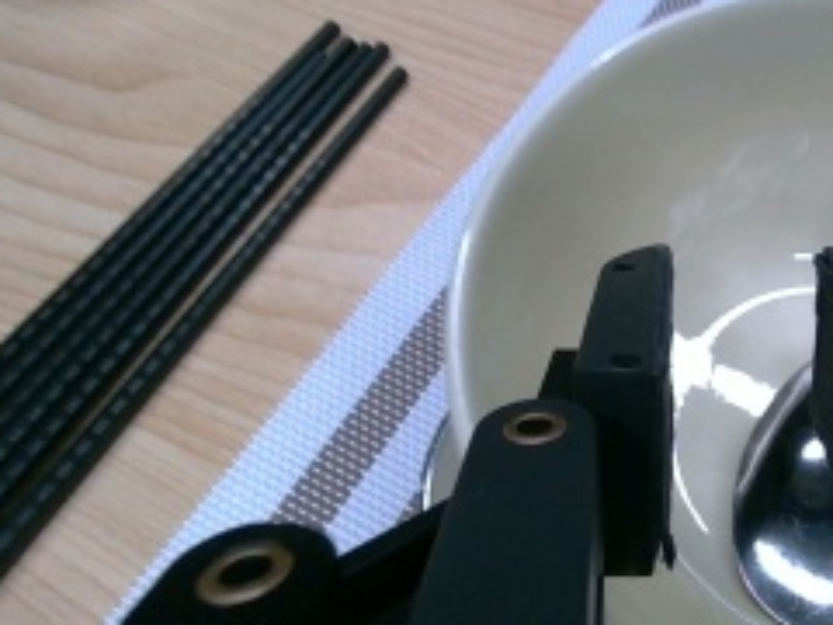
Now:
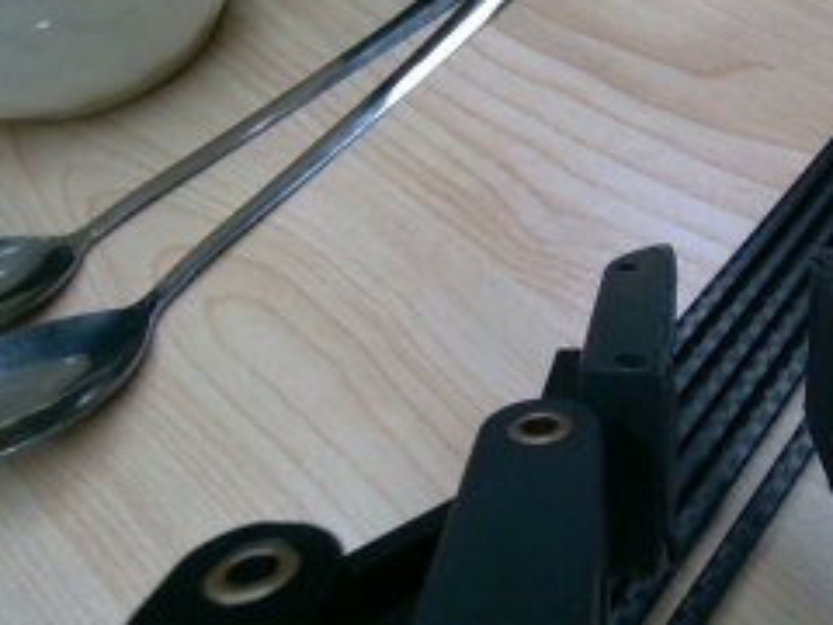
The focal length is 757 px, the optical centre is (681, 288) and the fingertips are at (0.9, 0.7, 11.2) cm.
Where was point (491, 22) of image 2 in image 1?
out of view
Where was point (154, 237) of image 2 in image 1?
out of view
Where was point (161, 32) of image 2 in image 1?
out of view
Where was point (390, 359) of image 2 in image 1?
out of view
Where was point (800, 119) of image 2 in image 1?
[200, 120]
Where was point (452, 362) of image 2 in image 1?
out of view
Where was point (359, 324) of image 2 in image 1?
out of view
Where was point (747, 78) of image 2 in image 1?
[161, 87]
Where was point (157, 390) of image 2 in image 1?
out of view
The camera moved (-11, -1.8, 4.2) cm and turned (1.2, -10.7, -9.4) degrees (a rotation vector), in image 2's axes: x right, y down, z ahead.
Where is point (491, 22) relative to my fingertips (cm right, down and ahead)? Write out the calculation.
In image 1: out of view, so can't triangulate
Depth by eye ≈ 20.9 cm
Right of the camera = (x - centre x) × depth / focal length = (491 - 681) × 20.9 / 757 = -5.2 cm
Down from the camera = (y - centre y) × depth / focal length = (22 - 288) × 20.9 / 757 = -7.3 cm
Offset = (right, down, depth) - fingertips = (-5.2, -7.3, 20.9) - (0.9, 0.7, 11.2) = (-6.1, -8.0, 9.7) cm
Between the fingers? no
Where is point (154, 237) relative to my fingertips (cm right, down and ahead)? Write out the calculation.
In image 1: out of view, so can't triangulate
Depth by eye ≈ 17.4 cm
Right of the camera ≈ -12.3 cm
Down from the camera ≈ -1.2 cm
Offset = (right, down, depth) - fingertips = (-12.3, -1.2, 17.4) - (0.9, 0.7, 11.2) = (-13.2, -1.9, 6.2) cm
Between the fingers? no
